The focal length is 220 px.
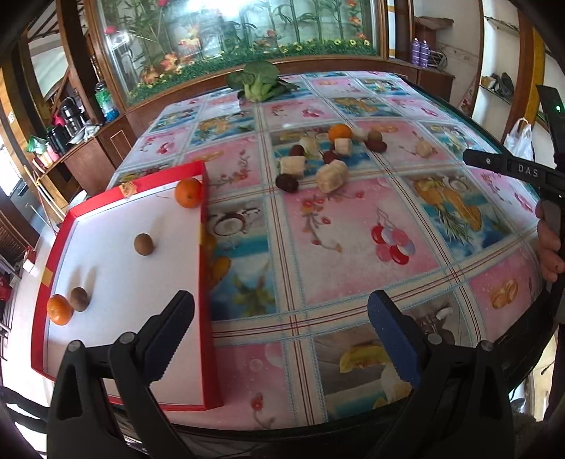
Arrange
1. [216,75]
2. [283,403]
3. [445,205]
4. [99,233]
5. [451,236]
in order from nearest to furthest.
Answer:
[283,403], [451,236], [445,205], [99,233], [216,75]

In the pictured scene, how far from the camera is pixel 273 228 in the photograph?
20.7 cm

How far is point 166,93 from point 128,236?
4.153 feet

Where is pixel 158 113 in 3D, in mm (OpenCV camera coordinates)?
(-788, -769, 1090)

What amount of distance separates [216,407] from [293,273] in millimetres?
121

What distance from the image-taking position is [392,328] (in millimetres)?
75

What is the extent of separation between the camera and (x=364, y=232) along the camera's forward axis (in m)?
0.190

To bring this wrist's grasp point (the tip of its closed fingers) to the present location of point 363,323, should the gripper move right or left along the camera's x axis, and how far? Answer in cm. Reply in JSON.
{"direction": "right", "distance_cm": 6.1}

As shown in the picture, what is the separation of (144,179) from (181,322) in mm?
240

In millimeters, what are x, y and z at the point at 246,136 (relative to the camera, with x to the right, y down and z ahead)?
(-56, -158, 331)

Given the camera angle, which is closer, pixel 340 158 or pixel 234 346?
pixel 234 346

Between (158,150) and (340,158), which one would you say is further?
(158,150)

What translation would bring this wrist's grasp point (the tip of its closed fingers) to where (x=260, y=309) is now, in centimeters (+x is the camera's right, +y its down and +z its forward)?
(-1.5, 2.4, 2.9)

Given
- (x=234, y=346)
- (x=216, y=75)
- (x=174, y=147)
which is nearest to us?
(x=234, y=346)

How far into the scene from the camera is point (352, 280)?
163 millimetres

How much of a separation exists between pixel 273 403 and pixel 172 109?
724mm

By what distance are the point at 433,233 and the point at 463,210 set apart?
71mm

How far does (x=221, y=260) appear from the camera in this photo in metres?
0.192

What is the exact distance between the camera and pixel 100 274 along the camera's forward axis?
0.184m

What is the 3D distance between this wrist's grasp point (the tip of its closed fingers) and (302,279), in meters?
0.044

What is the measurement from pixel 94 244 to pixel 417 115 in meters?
0.619

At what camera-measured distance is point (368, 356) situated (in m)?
0.124

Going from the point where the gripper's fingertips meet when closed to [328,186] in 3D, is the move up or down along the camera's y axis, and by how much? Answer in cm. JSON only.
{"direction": "up", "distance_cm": 8.2}

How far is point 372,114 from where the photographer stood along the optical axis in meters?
0.346

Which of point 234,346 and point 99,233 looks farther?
point 99,233

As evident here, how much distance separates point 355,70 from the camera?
107.6 cm

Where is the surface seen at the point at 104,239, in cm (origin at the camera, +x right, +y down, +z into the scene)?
(-23.0, 0.9, 21.7)
